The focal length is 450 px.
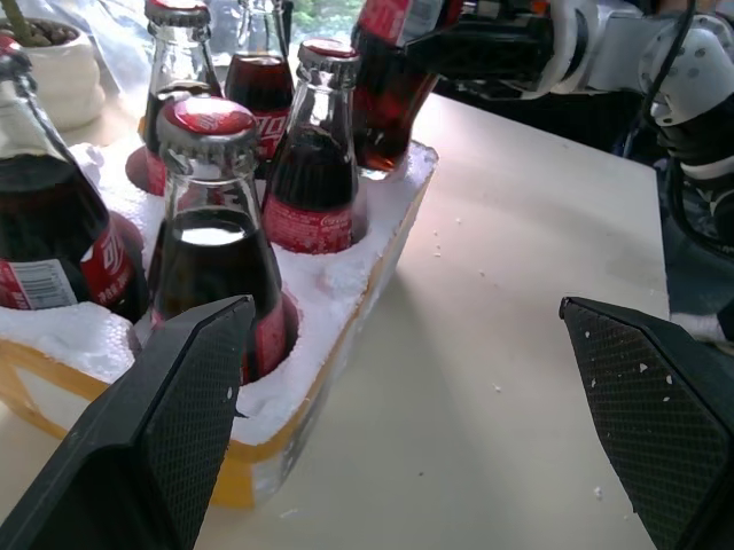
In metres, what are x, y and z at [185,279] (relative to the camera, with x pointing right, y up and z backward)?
(-0.058, -0.001, -0.143)

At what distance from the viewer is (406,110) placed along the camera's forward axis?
0.843 ft

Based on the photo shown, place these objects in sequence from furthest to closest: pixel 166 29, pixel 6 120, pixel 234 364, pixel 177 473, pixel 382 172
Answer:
pixel 382 172, pixel 166 29, pixel 6 120, pixel 234 364, pixel 177 473

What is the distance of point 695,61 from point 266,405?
32.6cm

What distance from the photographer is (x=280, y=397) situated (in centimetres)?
16.4

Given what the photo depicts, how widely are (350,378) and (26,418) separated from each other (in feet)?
0.55

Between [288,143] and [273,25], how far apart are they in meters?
0.11

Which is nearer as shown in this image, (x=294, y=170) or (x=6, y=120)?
(x=6, y=120)

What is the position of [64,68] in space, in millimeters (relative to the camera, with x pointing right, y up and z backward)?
(-267, 185, -394)

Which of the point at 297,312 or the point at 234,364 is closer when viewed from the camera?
the point at 234,364

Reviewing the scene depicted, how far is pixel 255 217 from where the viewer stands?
148mm

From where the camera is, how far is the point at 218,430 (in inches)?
3.15

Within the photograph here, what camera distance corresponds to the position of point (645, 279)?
423 millimetres

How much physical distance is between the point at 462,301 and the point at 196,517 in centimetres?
29.5

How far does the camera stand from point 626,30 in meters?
0.28

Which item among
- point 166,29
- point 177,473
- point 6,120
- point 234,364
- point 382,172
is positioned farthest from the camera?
point 382,172

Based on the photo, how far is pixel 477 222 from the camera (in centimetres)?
43.1

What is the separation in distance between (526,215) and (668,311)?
154 millimetres

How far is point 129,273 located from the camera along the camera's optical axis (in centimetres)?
19.3

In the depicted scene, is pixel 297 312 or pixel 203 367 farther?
pixel 297 312

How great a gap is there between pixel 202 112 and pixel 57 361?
0.10 m

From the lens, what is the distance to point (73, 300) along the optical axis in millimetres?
173

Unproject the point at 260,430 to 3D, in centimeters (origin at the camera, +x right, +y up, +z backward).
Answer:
(-3.6, -5.3, -15.4)
